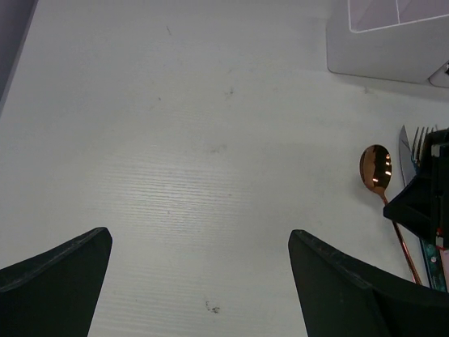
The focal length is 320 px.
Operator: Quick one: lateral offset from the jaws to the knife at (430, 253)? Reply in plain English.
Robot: Probably 0.258 metres to the right.
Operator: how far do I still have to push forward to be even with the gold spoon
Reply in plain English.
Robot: 0.179 metres or so.
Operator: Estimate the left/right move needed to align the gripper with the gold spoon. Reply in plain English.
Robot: 0.190 metres to the right to line up with the gold spoon.
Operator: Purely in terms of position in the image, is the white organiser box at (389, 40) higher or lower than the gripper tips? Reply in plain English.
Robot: The white organiser box at (389, 40) is higher in the image.
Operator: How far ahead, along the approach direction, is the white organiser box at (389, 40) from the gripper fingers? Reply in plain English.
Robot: 0.305 metres from the fingertips.
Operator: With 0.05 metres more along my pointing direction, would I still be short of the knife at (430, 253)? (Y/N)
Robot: Y.
